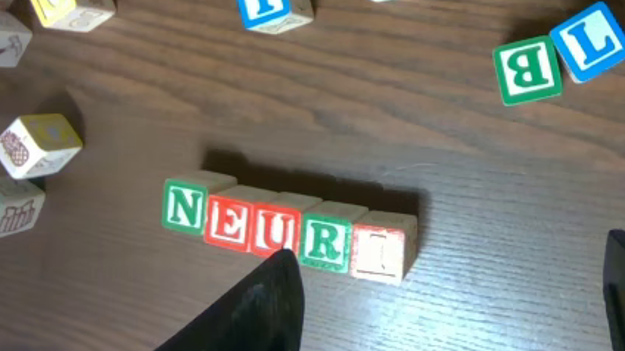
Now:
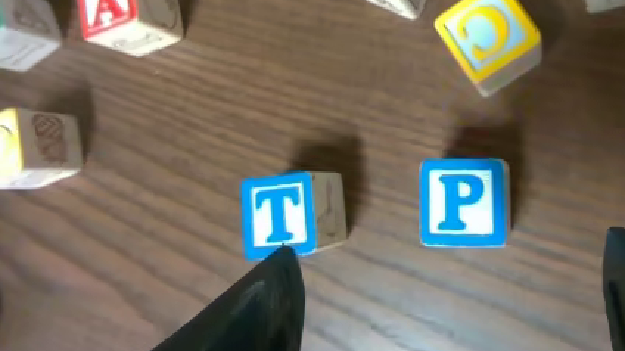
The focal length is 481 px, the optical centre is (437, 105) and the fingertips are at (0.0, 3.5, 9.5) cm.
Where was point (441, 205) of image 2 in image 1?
out of view
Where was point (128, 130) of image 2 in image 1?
out of view
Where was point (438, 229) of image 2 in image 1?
out of view
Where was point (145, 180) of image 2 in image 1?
[164, 10]
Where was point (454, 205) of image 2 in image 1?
out of view
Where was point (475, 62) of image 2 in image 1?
out of view
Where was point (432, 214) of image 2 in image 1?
out of view
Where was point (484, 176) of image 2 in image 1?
out of view
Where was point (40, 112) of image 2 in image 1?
out of view
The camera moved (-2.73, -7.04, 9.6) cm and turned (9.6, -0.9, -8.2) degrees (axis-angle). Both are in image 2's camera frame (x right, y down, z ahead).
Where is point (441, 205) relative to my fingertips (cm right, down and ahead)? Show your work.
In image 1: out of view, so can't triangulate
Depth by eye ≈ 16.7 cm
Right of the camera = (x - centre x) · depth / focal length = (441 - 437) · 16.7 / 481 = 0.1 cm
Down from the camera = (y - centre y) · depth / focal length = (205 - 105) · 16.7 / 481 = 3.5 cm
From the fingertips = (right, down, depth) - fingertips = (0.1, 3.5, 16.7) - (0.0, 3.5, 9.5) = (0.1, 0.0, 7.2) cm
Between the fingers? no
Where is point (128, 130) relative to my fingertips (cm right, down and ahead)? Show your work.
In image 1: out of view, so can't triangulate
Depth by eye ≈ 23.6 cm
Right of the camera ≈ -15.3 cm
Down from the camera ≈ 1.3 cm
From the fingertips = (right, down, depth) - fingertips = (-15.3, 1.3, 23.6) - (0.0, 3.5, 9.5) = (-15.3, -2.2, 14.1) cm
Between the fingers? no
